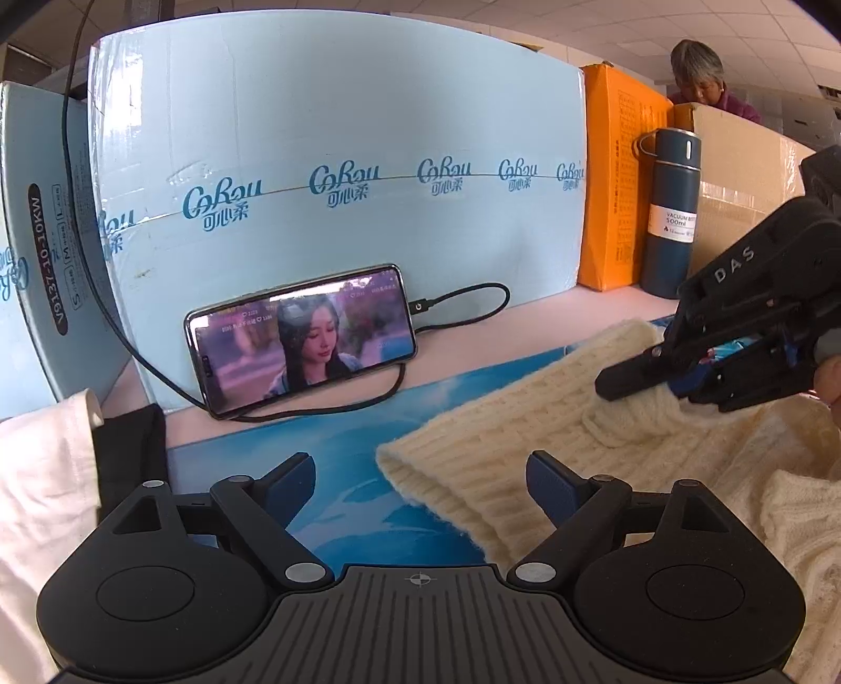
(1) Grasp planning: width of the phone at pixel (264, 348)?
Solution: about 0.073 m
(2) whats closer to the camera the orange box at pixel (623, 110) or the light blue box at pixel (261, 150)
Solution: the light blue box
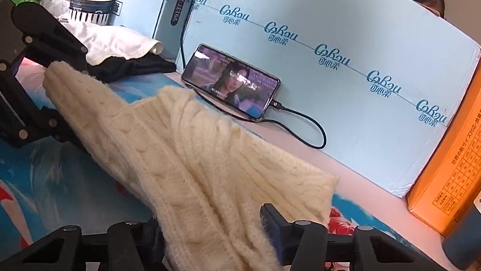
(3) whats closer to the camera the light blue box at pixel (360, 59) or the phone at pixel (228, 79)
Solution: the light blue box
